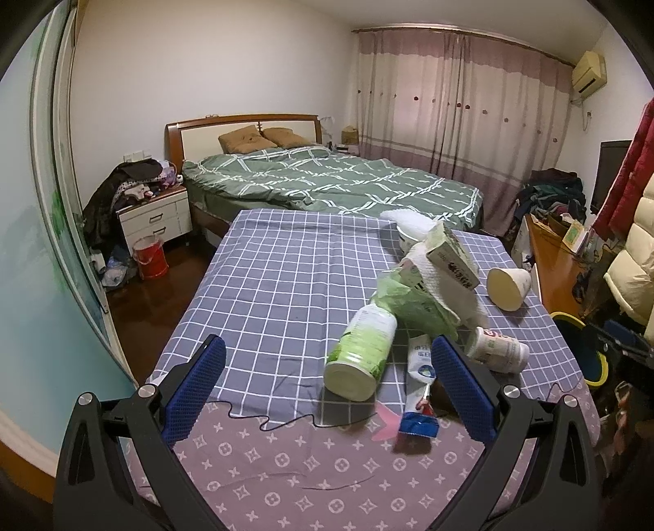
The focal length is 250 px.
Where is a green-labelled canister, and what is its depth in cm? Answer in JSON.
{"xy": [360, 355], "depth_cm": 21.2}
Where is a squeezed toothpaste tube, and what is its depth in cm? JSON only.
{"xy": [419, 392], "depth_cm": 21.2}
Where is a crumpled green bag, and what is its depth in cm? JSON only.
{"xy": [413, 302], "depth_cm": 27.2}
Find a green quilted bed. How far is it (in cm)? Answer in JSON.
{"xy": [327, 180], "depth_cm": 160.5}
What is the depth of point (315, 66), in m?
2.436
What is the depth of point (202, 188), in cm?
157.0
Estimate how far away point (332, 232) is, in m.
0.532
